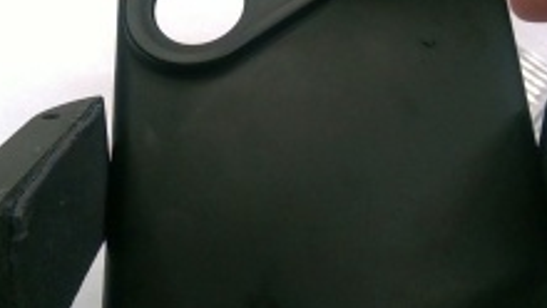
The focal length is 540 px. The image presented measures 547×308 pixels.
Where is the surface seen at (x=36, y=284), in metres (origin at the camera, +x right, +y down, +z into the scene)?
(-0.031, 0.017, 0.070)

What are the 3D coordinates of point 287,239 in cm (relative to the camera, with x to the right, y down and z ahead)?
(0.2, 1.4, 8.8)

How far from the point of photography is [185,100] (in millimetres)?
94

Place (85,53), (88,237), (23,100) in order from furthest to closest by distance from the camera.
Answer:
(85,53) → (23,100) → (88,237)

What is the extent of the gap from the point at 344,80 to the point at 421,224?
0.027 meters

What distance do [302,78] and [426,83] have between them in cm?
2.1

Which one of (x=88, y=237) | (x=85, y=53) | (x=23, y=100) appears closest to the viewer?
(x=88, y=237)

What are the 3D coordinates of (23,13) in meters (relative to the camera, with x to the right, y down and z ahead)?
(-0.127, -0.071, 0.267)

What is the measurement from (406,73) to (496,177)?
0.074 feet

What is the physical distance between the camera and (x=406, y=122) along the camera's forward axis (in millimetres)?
91

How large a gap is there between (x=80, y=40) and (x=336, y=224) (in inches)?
8.46

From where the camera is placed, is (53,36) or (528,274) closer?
(528,274)

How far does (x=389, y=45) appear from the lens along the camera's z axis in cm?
9.4

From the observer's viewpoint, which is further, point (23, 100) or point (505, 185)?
point (23, 100)

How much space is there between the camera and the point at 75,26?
26.9 centimetres

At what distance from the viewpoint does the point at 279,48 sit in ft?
0.311

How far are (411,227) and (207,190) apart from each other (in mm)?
34

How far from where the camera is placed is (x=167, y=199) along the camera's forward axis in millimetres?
90

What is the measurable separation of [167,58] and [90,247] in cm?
3.4

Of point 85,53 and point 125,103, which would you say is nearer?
point 125,103

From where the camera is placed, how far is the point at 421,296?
3.37 inches

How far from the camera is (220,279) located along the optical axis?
87 millimetres

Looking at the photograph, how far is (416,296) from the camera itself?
86 mm
